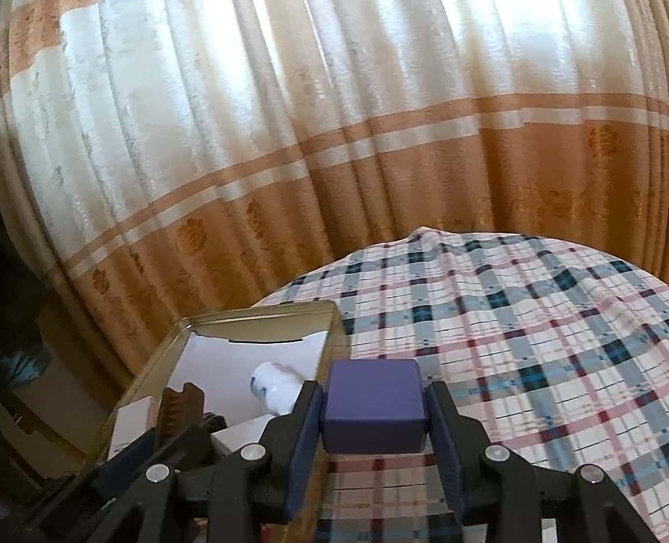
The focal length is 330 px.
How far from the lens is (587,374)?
186mm

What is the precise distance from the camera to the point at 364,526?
15.5 cm

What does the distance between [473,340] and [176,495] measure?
0.867 feet

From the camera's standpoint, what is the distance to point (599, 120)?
488 millimetres

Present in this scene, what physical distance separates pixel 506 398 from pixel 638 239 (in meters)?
0.648

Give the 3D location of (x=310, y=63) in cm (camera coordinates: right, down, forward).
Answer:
(-5.3, -37.4, 50.0)

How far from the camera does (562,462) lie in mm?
142

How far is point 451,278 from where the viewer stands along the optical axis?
347 millimetres

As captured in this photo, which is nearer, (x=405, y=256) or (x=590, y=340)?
(x=590, y=340)

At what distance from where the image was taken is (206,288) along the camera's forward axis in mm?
749

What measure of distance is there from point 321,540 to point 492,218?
55.6 centimetres

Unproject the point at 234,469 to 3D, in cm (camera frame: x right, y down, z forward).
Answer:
(-2.6, 4.7, 6.7)

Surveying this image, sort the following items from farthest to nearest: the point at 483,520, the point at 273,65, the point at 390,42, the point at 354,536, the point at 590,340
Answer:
the point at 273,65 > the point at 390,42 > the point at 590,340 > the point at 354,536 > the point at 483,520

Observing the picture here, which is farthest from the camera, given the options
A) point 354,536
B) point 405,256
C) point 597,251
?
point 405,256

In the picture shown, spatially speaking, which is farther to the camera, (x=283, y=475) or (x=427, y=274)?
(x=427, y=274)

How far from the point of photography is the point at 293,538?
13.1 centimetres

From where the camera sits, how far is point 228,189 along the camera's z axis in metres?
0.603

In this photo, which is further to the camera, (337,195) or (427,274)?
(337,195)

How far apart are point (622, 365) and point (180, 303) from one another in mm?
894

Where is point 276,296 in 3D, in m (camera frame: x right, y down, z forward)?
(-0.078, 0.032, 0.433)

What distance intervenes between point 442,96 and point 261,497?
0.565 metres

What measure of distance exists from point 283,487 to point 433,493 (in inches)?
5.79

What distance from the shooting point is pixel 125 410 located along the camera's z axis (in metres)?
0.208
